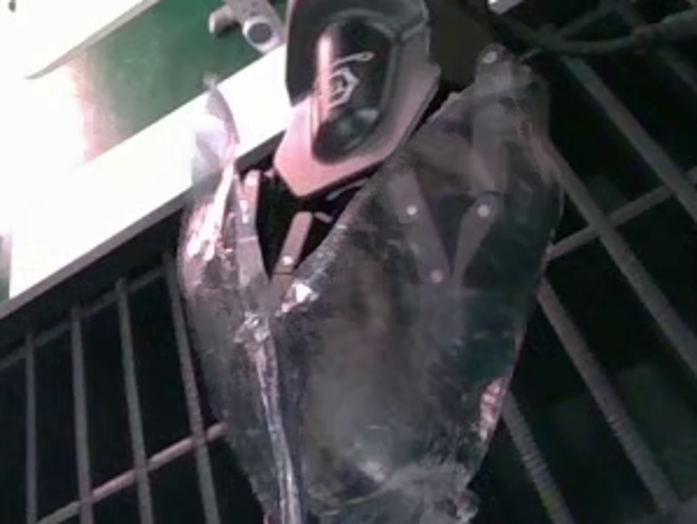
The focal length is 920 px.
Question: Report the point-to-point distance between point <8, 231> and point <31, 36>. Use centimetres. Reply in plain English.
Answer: The segment joining point <8, 231> and point <31, 36> has a length of 131.3 cm.

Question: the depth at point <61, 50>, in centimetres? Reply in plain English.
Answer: The range from the camera to point <61, 50> is 113.6 cm.

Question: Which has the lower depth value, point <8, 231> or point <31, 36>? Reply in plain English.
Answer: Between point <8, 231> and point <31, 36>, the one more in the foreground is point <31, 36>.

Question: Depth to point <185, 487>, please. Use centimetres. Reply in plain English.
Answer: The camera's distance to point <185, 487> comes out to 50.0 cm.

